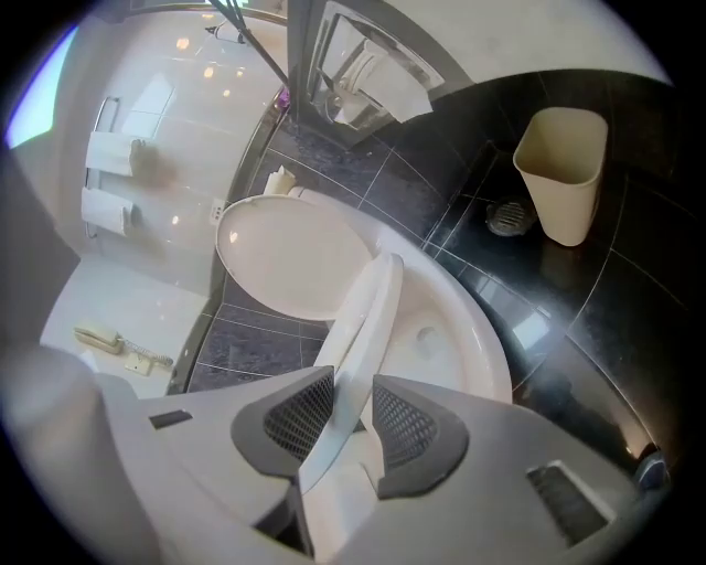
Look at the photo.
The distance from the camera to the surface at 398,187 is 628 mm.
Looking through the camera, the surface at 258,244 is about 424 mm away.
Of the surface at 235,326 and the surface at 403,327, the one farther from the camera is the surface at 235,326.
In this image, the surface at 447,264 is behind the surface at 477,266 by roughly 119 mm.
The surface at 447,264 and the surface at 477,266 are 139 mm apart.
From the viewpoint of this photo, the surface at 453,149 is 570 mm away.
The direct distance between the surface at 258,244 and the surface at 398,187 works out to 586 mm.
